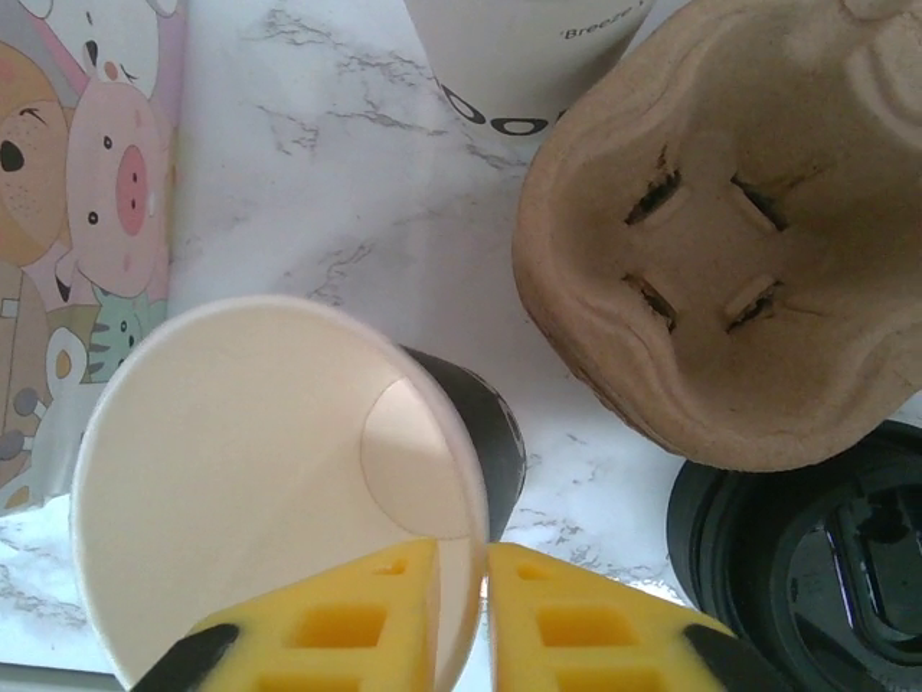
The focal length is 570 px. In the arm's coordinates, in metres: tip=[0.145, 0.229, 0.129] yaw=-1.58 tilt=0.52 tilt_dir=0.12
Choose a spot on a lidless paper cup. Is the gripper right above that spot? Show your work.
Lidless paper cup: pixel (275, 477)
Going straight down, the gripper lands at: (463, 566)
Offset right in the picture ~ -0.055 m
Offset up in the picture ~ 0.004 m
Picture right, in the arm's axes = (cos(yaw), sin(yaw)) = (cos(-1.58), sin(-1.58)) = (-0.009, -1.000)
Picture up, in the arm's axes = (-sin(yaw), cos(yaw)) = (1.000, -0.009)
Move = offset right * picture right + offset up * picture up = -0.055 * (-0.009, -1.000) + 0.004 * (1.000, -0.009) = (0.004, 0.055) m
Goal = tip + move = (0.145, 0.229) + (0.004, 0.055) = (0.149, 0.284) m
Distance to move = sqrt(0.004**2 + 0.055**2) = 0.055 m
Lined up (within 0.02 m)? 0.055 >= 0.02, so no
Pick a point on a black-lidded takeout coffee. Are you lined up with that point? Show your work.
Black-lidded takeout coffee: pixel (807, 578)
Going straight down, the gripper lands at: (463, 566)
Offset right in the picture ~ 0.086 m
Offset up in the picture ~ -0.021 m
Picture right, in the arm's axes = (cos(yaw), sin(yaw)) = (cos(-1.58), sin(-1.58)) = (-0.009, -1.000)
Picture up, in the arm's axes = (-sin(yaw), cos(yaw)) = (1.000, -0.009)
Move = offset right * picture right + offset up * picture up = 0.086 * (-0.009, -1.000) + (-0.021) * (1.000, -0.009) = (-0.022, -0.086) m
Goal = tip + move = (0.145, 0.229) + (-0.022, -0.086) = (0.123, 0.143) m
Distance to move = sqrt((-0.022)**2 + (-0.086)**2) = 0.089 m
Lined up (within 0.02 m)? 0.089 >= 0.02, so no
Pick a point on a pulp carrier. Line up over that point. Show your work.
Pulp carrier: pixel (721, 216)
Going straight down, the gripper lands at: (463, 566)
Offset right in the picture ~ 0.073 m
Offset up in the picture ~ 0.081 m
Picture right, in the arm's axes = (cos(yaw), sin(yaw)) = (cos(-1.58), sin(-1.58)) = (-0.009, -1.000)
Picture up, in the arm's axes = (-sin(yaw), cos(yaw)) = (1.000, -0.009)
Move = offset right * picture right + offset up * picture up = 0.073 * (-0.009, -1.000) + 0.081 * (1.000, -0.009) = (0.080, -0.074) m
Goal = tip + move = (0.145, 0.229) + (0.080, -0.074) = (0.225, 0.155) m
Distance to move = sqrt(0.080**2 + (-0.074)**2) = 0.109 m
Lined up before moving (within 0.02 m)? 0.109 >= 0.02, so no
